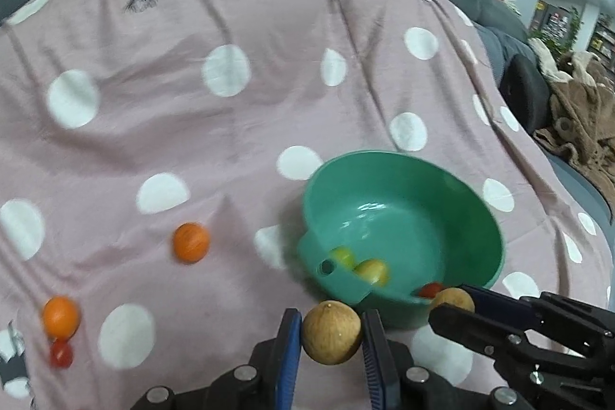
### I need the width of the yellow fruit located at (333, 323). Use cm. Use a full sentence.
The estimated width of the yellow fruit located at (333, 323) is 2.2 centimeters.

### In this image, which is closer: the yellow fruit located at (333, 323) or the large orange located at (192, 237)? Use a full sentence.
Looking at the yellow fruit located at (333, 323) and the large orange located at (192, 237), the camera sits closer to the yellow fruit.

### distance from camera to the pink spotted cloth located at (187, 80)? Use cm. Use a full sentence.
The estimated depth of the pink spotted cloth located at (187, 80) from the camera is 27.3 centimeters.

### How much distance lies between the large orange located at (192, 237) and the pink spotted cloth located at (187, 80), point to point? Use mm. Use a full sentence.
From the large orange located at (192, 237) to the pink spotted cloth located at (187, 80) it is 190 millimeters.

